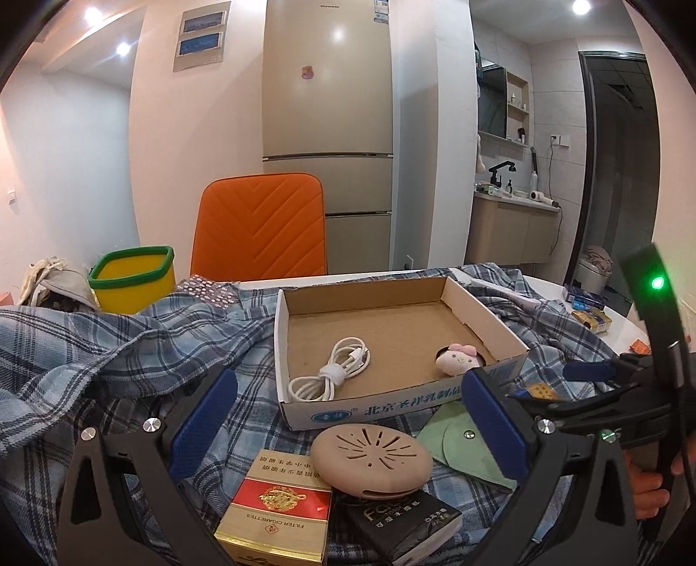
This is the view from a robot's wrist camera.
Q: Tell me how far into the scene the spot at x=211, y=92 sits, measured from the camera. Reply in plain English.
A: Somewhere near 1059 mm.
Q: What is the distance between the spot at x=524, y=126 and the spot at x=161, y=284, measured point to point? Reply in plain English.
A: The distance is about 2372 mm.
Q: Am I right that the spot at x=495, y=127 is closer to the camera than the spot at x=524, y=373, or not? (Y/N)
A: N.
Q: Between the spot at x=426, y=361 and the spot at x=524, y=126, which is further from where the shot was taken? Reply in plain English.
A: Looks like the spot at x=524, y=126.
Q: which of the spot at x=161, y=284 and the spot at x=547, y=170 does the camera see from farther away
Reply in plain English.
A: It's the spot at x=547, y=170.
